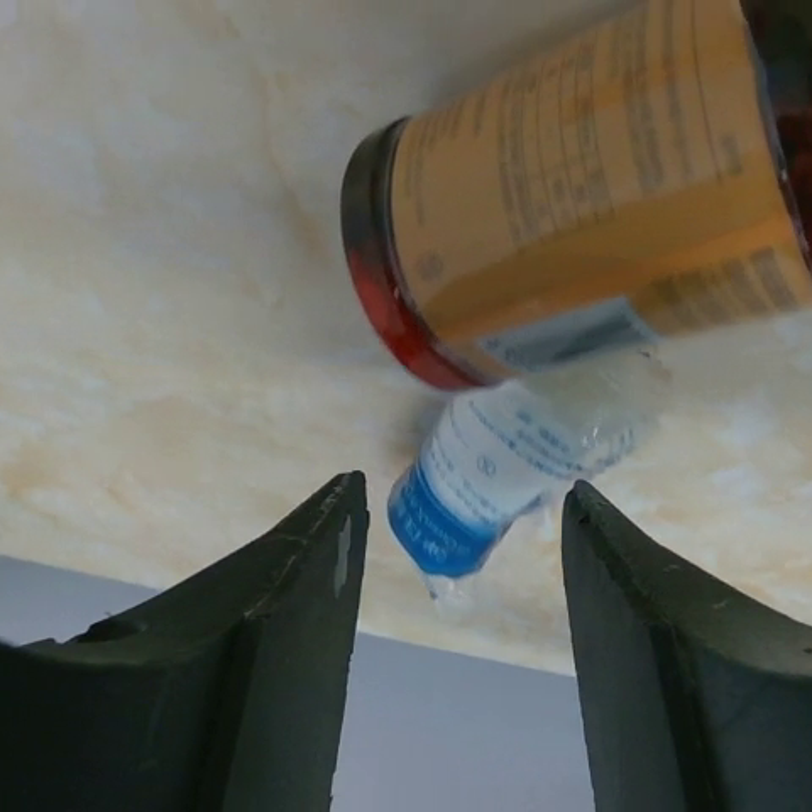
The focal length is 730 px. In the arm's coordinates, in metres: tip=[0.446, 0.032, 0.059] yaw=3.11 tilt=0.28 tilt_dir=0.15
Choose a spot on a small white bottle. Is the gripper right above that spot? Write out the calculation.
Small white bottle: at (528, 435)
Spot straight below the gripper: (473, 457)
Error right in the image ≈ 0.011 m
Error up in the image ≈ 0.011 m
Image right, in the arm's axes = (cos(yaw), sin(yaw)) = (cos(3.11), sin(3.11)) = (-1.000, 0.032)
Image up, in the arm's axes = (-sin(yaw), cos(yaw)) = (-0.032, -1.000)
Move = error right × image right + error up × image up = 0.011 × (-1.000, 0.032) + 0.011 × (-0.032, -1.000) = (-0.011, -0.011) m
Target = tip + move = (0.446, 0.032) + (-0.011, -0.011) = (0.435, 0.021) m
Length of the move = √((-0.011)² + (-0.011)²) = 0.016 m
Lined up (within 0.02 m)? 0.016 < 0.02, so yes
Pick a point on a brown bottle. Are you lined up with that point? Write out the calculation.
Brown bottle: at (702, 170)
Spot straight below the gripper: (473, 457)
Error right in the image ≈ 0.027 m
Error up in the image ≈ 0.084 m
Image right, in the arm's axes = (cos(yaw), sin(yaw)) = (cos(3.11), sin(3.11)) = (-1.000, 0.032)
Image up, in the arm's axes = (-sin(yaw), cos(yaw)) = (-0.032, -1.000)
Move = error right × image right + error up × image up = 0.027 × (-1.000, 0.032) + 0.084 × (-0.032, -1.000) = (-0.030, -0.083) m
Target = tip + move = (0.446, 0.032) + (-0.030, -0.083) = (0.416, -0.051) m
Length of the move = √((-0.030)² + (-0.083)²) = 0.088 m
Lined up (within 0.02 m)? 0.088 ≥ 0.02, so no
